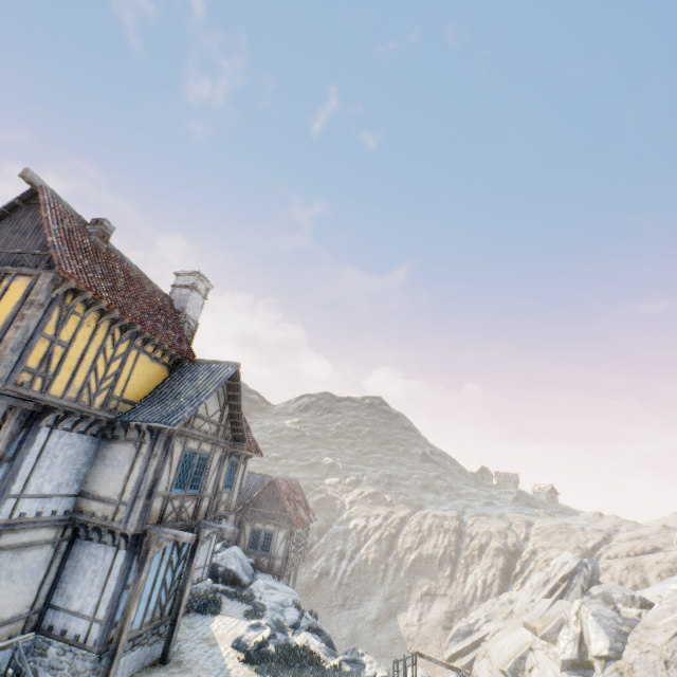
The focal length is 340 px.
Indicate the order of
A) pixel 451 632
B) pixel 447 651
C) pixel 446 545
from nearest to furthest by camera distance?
pixel 447 651 < pixel 451 632 < pixel 446 545

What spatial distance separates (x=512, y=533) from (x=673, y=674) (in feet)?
117

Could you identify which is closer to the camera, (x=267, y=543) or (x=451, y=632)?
(x=267, y=543)

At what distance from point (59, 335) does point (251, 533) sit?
67.4 ft

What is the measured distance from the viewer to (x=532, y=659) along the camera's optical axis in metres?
27.4

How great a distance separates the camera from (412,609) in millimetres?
39594

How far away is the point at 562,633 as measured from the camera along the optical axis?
87.8 feet

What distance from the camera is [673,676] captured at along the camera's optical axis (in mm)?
20234

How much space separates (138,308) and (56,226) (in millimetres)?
3197

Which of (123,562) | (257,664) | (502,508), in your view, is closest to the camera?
(123,562)

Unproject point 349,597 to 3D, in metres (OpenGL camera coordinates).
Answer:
(1.35, -31.37, -41.06)

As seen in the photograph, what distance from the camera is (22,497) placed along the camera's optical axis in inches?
351

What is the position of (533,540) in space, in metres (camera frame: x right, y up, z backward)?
(29.93, -30.90, -51.91)

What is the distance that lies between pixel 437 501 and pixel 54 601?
235ft

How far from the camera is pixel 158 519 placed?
1076 centimetres

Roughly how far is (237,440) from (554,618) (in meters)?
34.2

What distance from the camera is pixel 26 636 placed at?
773 centimetres

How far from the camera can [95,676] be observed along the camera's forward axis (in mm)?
9055

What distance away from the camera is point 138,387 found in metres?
11.9

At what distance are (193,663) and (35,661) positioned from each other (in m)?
4.48

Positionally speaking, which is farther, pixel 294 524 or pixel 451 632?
pixel 451 632

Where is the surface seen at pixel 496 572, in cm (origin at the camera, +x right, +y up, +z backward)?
(2031, -3009, -4347)
